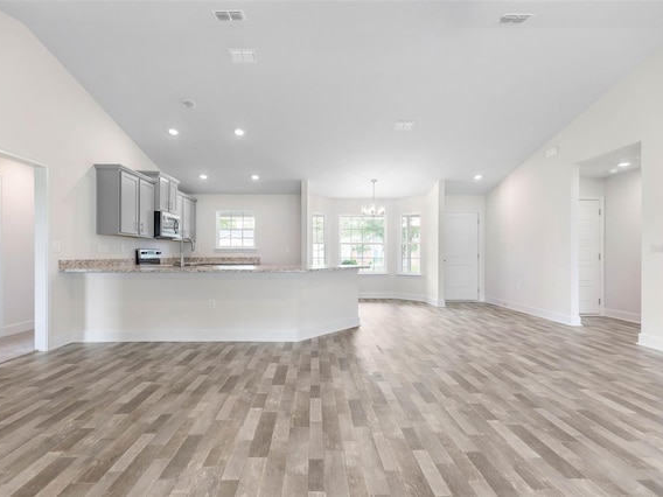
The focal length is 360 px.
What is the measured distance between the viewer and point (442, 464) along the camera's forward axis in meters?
2.00

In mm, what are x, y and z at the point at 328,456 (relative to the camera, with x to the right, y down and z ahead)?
(-19, 1182, 2046)

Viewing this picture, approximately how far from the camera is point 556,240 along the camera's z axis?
248 inches

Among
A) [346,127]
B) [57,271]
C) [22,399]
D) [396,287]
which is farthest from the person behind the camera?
[396,287]

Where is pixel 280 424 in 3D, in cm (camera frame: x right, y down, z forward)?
(-35, 119, 242)

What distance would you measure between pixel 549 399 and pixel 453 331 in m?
2.49

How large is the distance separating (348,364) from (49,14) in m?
4.82

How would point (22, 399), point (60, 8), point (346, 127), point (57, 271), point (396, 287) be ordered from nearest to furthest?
point (22, 399) < point (60, 8) < point (57, 271) < point (346, 127) < point (396, 287)

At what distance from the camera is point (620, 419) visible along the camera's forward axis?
262cm

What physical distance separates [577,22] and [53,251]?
21.5 ft

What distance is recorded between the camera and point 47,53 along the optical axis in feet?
13.7

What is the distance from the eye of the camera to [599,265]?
6964mm

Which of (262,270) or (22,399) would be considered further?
(262,270)

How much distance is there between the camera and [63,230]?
445 cm

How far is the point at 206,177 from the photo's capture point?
767 centimetres

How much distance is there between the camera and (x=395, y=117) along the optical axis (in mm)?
5645

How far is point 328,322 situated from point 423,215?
4743 mm

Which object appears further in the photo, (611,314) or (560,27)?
(611,314)

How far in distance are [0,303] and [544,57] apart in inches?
308

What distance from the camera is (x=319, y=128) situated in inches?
234

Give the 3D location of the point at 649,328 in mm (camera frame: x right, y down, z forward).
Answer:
(3973, 1001, 4662)

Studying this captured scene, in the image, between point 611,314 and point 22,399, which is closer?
point 22,399

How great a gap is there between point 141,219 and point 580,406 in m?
6.00
